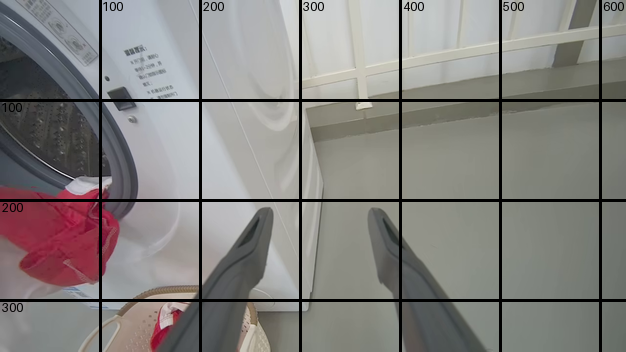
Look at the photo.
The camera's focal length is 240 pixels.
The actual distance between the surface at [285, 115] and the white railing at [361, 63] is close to 0.725 m.
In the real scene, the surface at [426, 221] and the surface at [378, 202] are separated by 0.147 m, point to point.
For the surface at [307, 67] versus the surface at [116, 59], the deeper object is the surface at [307, 67].
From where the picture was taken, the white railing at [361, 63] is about 1.021 m away.
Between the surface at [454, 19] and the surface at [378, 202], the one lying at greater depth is the surface at [454, 19].
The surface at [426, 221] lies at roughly 0.629 m from the camera.
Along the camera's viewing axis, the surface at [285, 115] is 0.480 m out.
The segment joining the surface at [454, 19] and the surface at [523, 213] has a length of 0.840 m.
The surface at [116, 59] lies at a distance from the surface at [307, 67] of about 1.035 m.
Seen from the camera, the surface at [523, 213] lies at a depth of 0.575 m.
